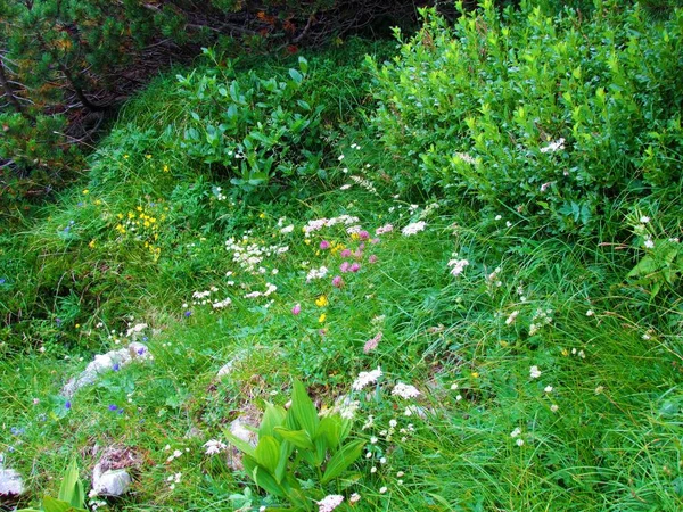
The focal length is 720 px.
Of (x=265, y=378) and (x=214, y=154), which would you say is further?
(x=214, y=154)

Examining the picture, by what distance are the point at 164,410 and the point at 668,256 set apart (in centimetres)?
232

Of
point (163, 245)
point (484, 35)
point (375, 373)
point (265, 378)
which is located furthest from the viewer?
point (163, 245)

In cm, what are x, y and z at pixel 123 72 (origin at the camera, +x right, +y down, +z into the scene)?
(-206, -174, 681)

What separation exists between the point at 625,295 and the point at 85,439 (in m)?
2.60

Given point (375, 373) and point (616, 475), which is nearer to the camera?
point (616, 475)

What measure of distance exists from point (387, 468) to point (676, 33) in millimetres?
2132

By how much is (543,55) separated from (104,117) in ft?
14.8

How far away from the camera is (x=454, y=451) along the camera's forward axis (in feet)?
8.67

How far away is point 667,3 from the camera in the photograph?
286 cm

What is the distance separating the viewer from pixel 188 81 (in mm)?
5383

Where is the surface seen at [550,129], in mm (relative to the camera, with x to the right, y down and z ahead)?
(950, -577, 3279)

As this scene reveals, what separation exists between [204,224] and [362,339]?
7.23 feet

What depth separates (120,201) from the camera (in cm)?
542

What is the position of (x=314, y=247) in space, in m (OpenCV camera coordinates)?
(-0.16, -0.05, 4.28)

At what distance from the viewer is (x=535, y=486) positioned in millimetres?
2357

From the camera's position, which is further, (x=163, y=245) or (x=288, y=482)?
(x=163, y=245)

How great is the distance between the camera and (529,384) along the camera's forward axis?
273 cm

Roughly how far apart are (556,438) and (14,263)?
4359mm

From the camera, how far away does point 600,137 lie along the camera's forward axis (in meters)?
3.02

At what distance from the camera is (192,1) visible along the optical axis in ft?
20.0

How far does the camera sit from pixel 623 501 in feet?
7.46

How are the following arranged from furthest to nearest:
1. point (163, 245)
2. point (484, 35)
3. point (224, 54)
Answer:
point (224, 54) > point (163, 245) > point (484, 35)
